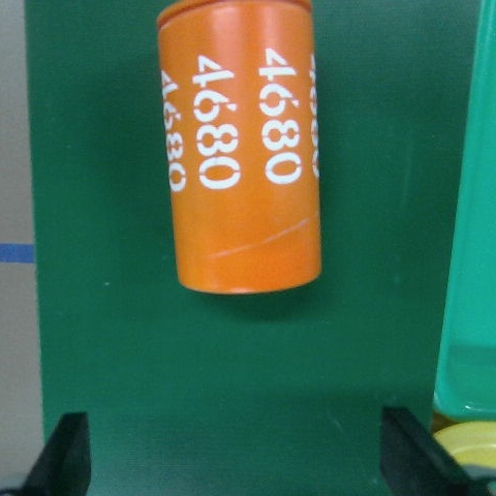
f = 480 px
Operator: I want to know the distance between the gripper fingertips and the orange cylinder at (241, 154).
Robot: 0.088 m
